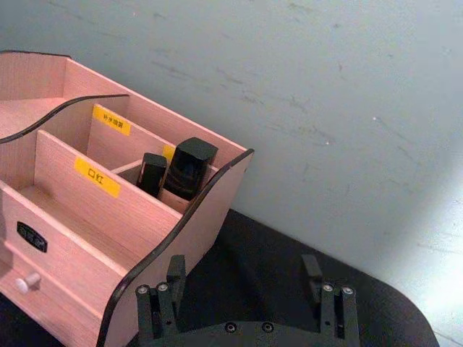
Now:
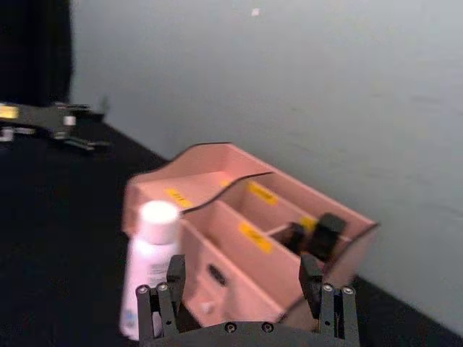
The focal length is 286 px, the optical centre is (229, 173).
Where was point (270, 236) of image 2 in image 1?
[118, 173]
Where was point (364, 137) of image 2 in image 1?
[239, 54]
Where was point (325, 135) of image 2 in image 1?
[195, 51]
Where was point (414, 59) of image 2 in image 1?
out of view
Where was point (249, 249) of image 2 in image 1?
[92, 195]
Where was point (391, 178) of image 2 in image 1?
[266, 103]
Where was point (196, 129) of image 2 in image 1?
[22, 39]
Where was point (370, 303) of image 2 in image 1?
[245, 237]
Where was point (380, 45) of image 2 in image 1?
out of view
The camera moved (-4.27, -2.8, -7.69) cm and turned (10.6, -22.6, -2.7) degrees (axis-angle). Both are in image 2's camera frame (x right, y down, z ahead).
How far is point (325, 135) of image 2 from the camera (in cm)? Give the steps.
Match in image 1: (195, 51)
Lens distortion: small
Without the rotation = (195, 51) rotated by (-10.6, 22.6, 2.7) degrees = (313, 108)
Disparity in y = 108 − 135 = -27 px
Pixels from centre = 108 − 173 = -65 px
Depth = (focal length × move down − pixels from centre × move ahead) ÷ disparity = (286 × (-2.8) − (-65) × (-7.69)) ÷ (-27) = (-800.8 − 499.85) ÷ (-27) = -1300.65 ÷ (-27) = 48.2 cm
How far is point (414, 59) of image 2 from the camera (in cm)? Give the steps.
Match in image 1: out of view, so can't triangulate
Depth by eye ≈ 37.8 cm
